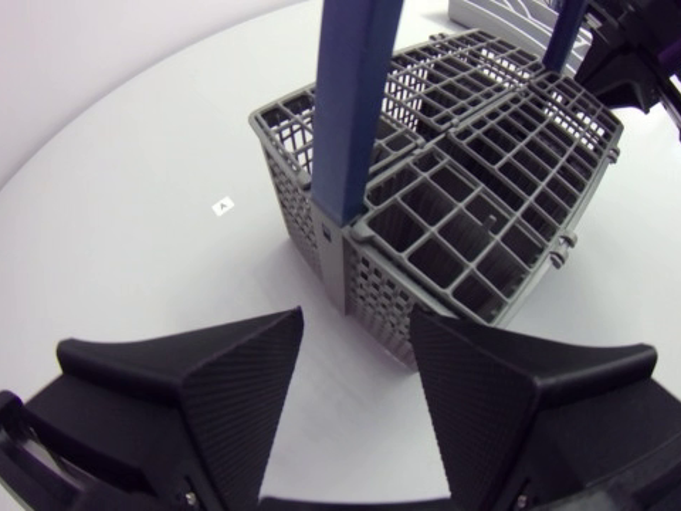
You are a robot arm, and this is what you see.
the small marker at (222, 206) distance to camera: 11 inches
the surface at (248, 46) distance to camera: 16 inches
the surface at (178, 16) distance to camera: 15 inches
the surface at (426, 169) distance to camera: 5 inches
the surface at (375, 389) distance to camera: 8 inches
